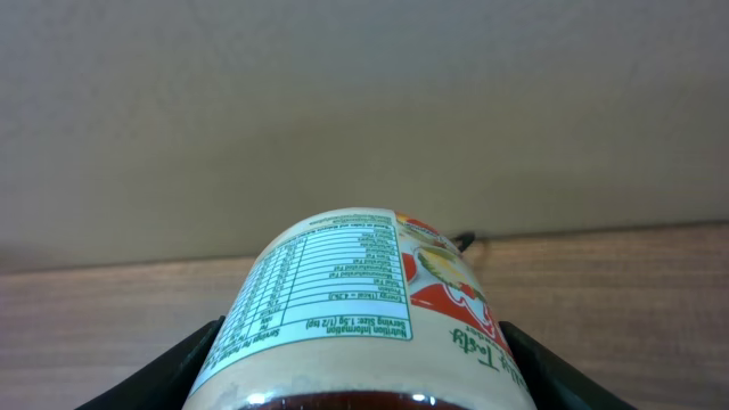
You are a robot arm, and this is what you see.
Along the optical axis, pixel (21,298) is offset behind pixel (624,100) by 21.2 cm.
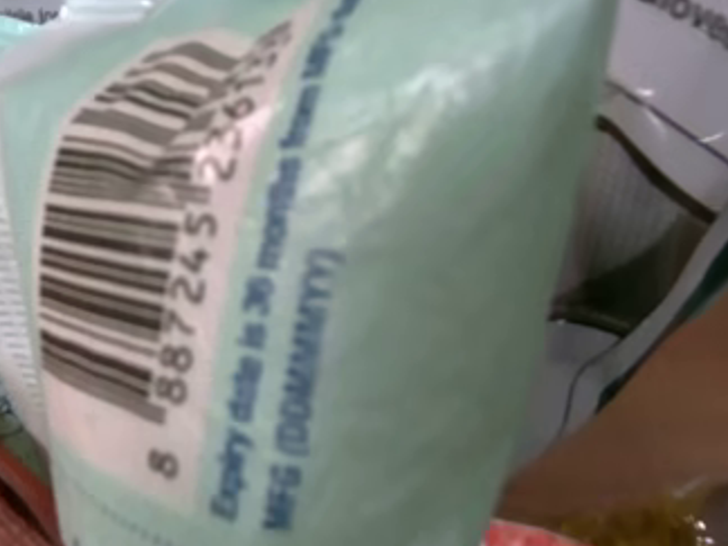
Along the optical axis, pixel (574,452) is offset behind pixel (684,540) by 13.1 cm.
